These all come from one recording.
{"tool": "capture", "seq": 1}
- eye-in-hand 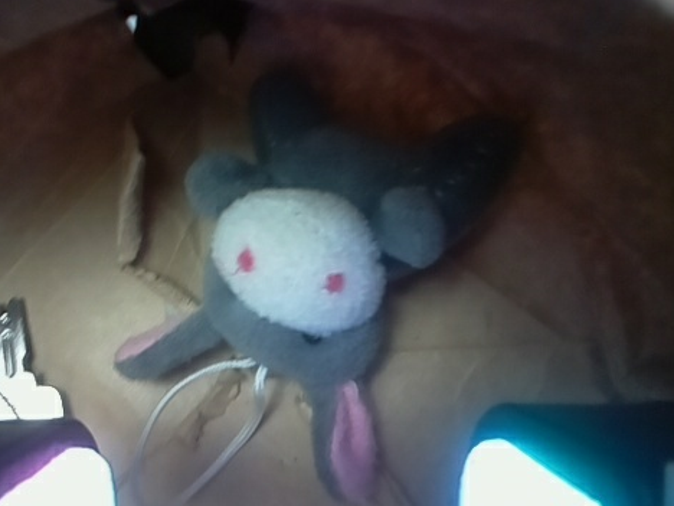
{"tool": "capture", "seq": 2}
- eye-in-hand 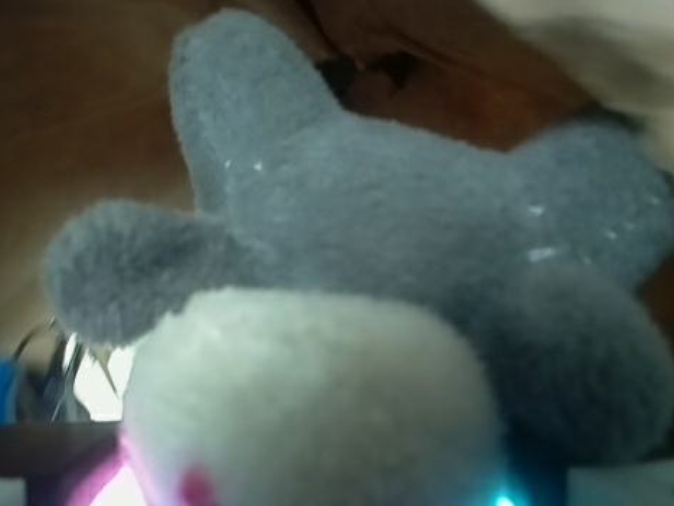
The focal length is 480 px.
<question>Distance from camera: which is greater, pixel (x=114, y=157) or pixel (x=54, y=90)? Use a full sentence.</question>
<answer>Given pixel (x=114, y=157) and pixel (x=54, y=90), the farther one from the lens is pixel (x=114, y=157).</answer>
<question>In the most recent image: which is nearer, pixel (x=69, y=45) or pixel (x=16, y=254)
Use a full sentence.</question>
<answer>Of pixel (x=69, y=45) and pixel (x=16, y=254), the one in front from the camera's view is pixel (x=69, y=45).</answer>
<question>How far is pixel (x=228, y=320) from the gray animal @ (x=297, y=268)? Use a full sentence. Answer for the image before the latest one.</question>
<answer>A straight line from pixel (x=228, y=320) to the gray animal @ (x=297, y=268) would be 23 mm long.</answer>
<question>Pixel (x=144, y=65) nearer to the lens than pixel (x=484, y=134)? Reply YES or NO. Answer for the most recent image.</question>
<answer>YES</answer>
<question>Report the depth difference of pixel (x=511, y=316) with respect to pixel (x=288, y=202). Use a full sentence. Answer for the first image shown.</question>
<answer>From the viewpoint, pixel (x=511, y=316) is farther than pixel (x=288, y=202) by approximately 34 mm.</answer>
